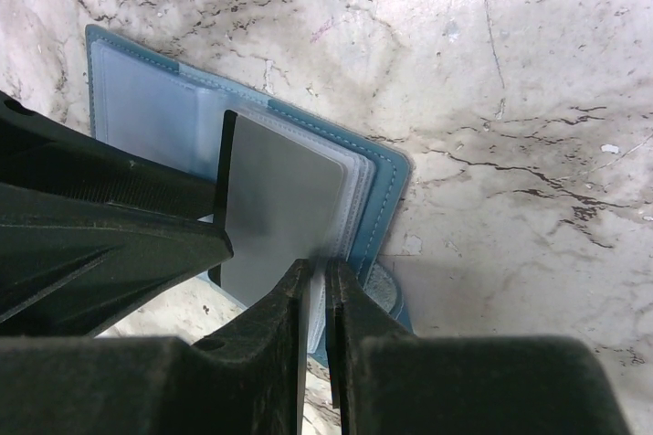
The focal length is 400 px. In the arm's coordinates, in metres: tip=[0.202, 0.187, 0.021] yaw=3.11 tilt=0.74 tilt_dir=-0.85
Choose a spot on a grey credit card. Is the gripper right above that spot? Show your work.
Grey credit card: pixel (279, 181)
Going straight down, the gripper lands at: (334, 256)
Gap right in the image ≈ -0.019 m
Gap up in the image ≈ 0.030 m
Image right, in the arm's axes = (cos(yaw), sin(yaw)) = (cos(3.11), sin(3.11)) = (-1.000, 0.032)
Image up, in the arm's axes = (-sin(yaw), cos(yaw)) = (-0.032, -1.000)
Move = gap right * image right + gap up * image up = -0.019 * (-1.000, 0.032) + 0.030 * (-0.032, -1.000) = (0.018, -0.031) m
New position = tip + move = (0.202, 0.187) + (0.018, -0.031) = (0.220, 0.156) m
Distance to move = sqrt(0.018^2 + (-0.031)^2) = 0.036 m
Lined up (within 0.02 m)? 0.036 >= 0.02, so no
